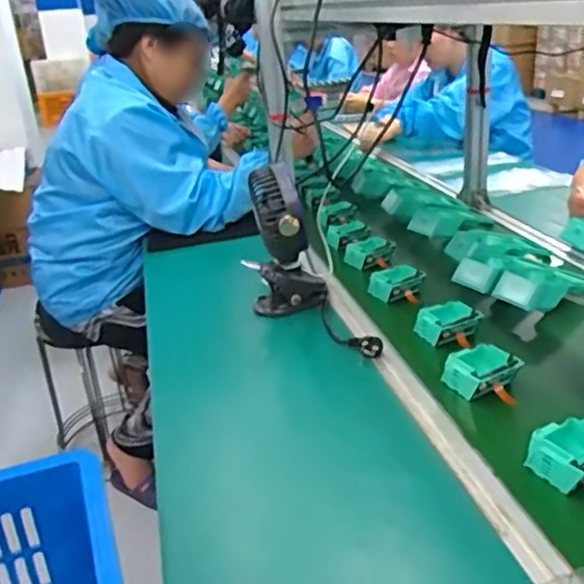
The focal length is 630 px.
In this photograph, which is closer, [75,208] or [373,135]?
[75,208]

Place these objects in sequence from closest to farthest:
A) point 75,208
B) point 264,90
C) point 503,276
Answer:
point 503,276, point 264,90, point 75,208

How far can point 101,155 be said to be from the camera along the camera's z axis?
144.0 centimetres

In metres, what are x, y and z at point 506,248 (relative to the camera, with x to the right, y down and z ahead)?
(0.408, -0.083, 1.183)

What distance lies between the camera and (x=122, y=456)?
5.901ft

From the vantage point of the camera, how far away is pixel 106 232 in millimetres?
1511

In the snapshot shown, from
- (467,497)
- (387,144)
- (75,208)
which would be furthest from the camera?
(387,144)

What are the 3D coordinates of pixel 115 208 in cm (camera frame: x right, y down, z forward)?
(-41.2, -19.6, 149.3)

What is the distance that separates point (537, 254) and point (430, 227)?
8.57 inches

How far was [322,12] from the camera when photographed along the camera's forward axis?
940 mm

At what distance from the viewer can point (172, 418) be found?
800mm

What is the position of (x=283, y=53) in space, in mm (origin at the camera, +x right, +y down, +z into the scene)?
(-16, -479, 1262)

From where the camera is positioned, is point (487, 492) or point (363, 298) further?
point (363, 298)

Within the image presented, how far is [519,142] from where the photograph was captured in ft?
7.533

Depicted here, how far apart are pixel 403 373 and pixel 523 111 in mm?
1787

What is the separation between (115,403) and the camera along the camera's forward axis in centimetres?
213.7

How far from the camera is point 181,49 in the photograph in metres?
1.567

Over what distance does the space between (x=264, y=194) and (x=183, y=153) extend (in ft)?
1.737

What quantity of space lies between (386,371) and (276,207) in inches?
12.94

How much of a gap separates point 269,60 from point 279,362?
0.689 metres

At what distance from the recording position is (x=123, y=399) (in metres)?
2.156

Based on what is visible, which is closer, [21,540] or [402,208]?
[21,540]

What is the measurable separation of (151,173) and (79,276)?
31.6cm
